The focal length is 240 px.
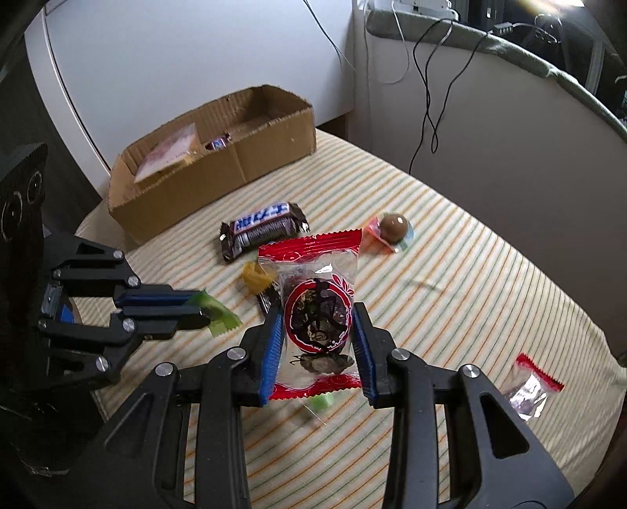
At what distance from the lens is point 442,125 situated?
0.443 m

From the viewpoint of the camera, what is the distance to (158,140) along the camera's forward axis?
28.7 cm

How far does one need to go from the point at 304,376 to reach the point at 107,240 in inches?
12.51

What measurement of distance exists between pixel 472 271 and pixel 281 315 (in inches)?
6.81

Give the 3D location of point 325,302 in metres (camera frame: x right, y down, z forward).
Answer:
(0.005, 0.024, 0.102)

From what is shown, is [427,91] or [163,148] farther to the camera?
[427,91]

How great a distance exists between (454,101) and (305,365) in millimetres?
544

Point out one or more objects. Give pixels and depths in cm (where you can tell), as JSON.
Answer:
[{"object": "brown jelly cup", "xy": [394, 229], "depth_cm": 19.9}, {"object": "clear red-edged packet", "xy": [533, 385]}, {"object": "yellow jelly cup", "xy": [255, 276], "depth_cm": 18.3}, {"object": "cardboard box", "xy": [220, 168], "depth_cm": 22.4}, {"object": "chocolate bar", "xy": [260, 229], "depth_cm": 20.3}, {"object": "striped cloth", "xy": [470, 274], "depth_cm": 18.1}]

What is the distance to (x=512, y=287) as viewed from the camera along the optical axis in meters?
0.166

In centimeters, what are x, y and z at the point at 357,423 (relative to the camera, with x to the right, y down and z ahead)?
(2.9, 11.8, 12.9)

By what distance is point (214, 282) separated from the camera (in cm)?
19.8

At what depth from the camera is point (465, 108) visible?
1.205ft

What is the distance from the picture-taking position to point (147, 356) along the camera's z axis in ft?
0.513

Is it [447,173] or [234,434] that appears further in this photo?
[447,173]

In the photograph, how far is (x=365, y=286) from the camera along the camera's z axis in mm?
186

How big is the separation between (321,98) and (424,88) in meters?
0.256

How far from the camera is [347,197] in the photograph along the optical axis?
0.240 metres

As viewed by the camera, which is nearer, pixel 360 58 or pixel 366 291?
pixel 366 291
